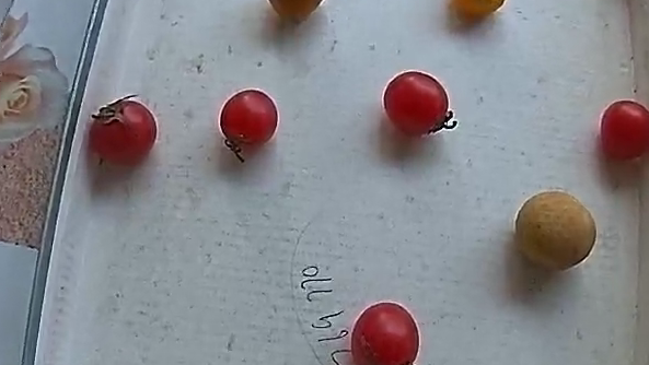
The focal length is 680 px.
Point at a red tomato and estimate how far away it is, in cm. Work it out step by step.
Pixel: (119, 133)
Opposite edges: (115, 162), (131, 98)
Apparent size = sqrt((131 - 115)^2 + (162 - 98)^2) = 66 px
Physical size: about 2.3 cm
Distance from the camera = focal length * physical size / apparent size = 680 * 2.3 / 66 = 23.7 cm
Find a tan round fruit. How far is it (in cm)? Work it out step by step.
Pixel: (557, 232)
Opposite edges: (555, 190), (555, 269)
Apparent size = 269 - 190 = 79 px
Physical size: about 2.6 cm
Distance from the camera = focal length * physical size / apparent size = 680 * 2.6 / 79 = 22.4 cm
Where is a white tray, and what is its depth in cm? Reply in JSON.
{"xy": [198, 286], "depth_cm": 23.1}
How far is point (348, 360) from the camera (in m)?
0.224
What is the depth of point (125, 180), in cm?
24.0
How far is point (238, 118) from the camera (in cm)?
22.5
